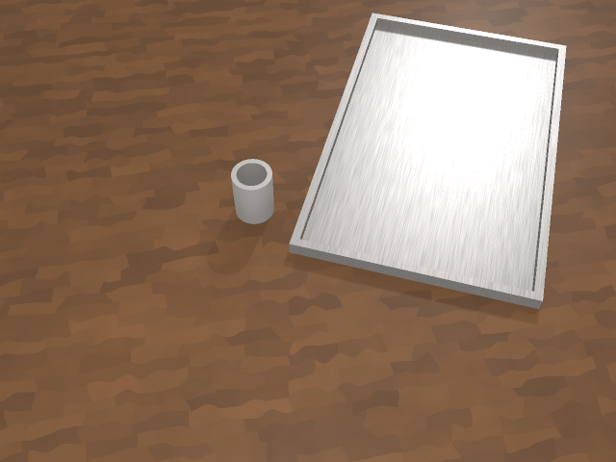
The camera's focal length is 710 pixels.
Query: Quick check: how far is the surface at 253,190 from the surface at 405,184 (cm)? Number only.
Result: 13.3
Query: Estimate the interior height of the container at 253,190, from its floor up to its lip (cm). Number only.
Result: 3.7
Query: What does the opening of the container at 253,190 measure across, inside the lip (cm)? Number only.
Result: 2.3
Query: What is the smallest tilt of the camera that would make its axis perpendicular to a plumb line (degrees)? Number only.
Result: 53
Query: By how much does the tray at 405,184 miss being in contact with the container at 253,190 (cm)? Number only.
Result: 2.3
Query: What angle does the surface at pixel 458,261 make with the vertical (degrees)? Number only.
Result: 90
